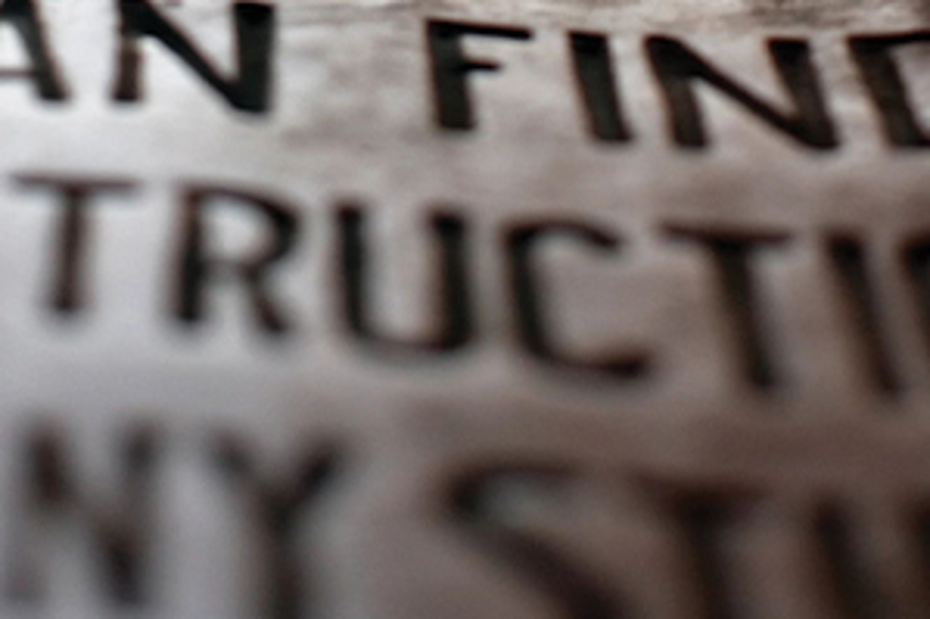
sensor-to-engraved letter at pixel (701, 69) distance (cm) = 30.2
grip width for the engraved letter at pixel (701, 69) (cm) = 2.1
